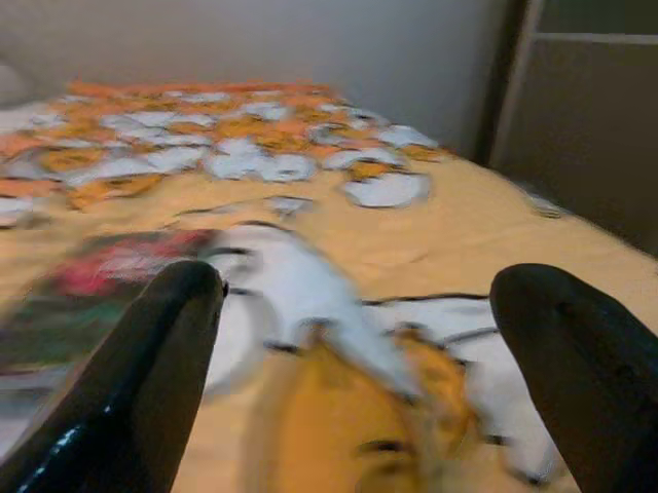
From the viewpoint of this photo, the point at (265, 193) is 55 cm away.
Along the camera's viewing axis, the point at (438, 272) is 39 cm out.
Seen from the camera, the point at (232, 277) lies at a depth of 31 cm.
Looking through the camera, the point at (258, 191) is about 56 cm away.
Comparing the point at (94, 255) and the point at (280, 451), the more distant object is the point at (94, 255).
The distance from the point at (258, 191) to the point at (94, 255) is 23 cm.
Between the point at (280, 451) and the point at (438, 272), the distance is 24 cm.
